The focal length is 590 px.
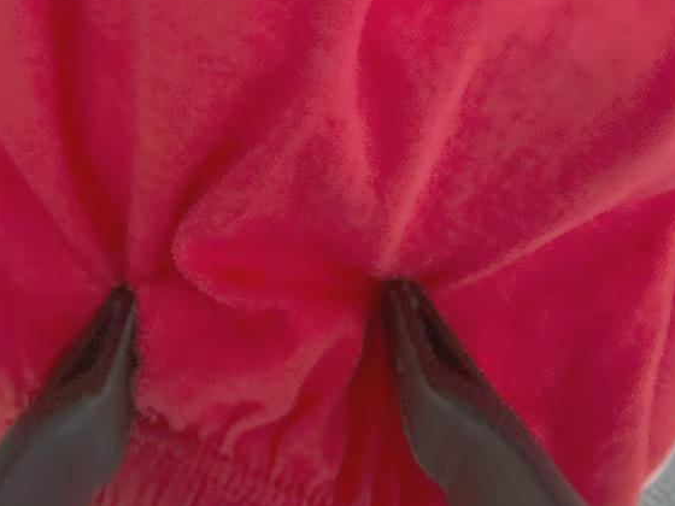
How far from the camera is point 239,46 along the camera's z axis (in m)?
0.095

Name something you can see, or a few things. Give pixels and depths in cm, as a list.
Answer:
- garment (320, 87): 9.6 cm

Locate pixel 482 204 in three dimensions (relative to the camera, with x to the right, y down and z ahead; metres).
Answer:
(0.024, -0.009, 0.106)

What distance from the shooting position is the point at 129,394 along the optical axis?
0.299 ft

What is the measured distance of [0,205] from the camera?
0.308ft

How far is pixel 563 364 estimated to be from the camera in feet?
0.365

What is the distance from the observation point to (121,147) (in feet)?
0.314

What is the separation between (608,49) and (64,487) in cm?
10.9

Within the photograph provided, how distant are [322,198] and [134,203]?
1.25 inches

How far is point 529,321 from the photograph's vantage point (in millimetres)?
113

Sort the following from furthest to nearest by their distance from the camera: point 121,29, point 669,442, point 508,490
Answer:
point 669,442
point 121,29
point 508,490

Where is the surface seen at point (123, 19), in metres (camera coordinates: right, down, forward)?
(-0.035, -0.039, 0.093)

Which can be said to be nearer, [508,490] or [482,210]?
[508,490]

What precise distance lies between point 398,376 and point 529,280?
3.2 centimetres

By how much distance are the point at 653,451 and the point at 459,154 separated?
6.5 centimetres

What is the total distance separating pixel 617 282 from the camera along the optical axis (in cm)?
11.2

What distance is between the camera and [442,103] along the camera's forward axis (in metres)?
0.101

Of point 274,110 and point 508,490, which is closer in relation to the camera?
point 508,490
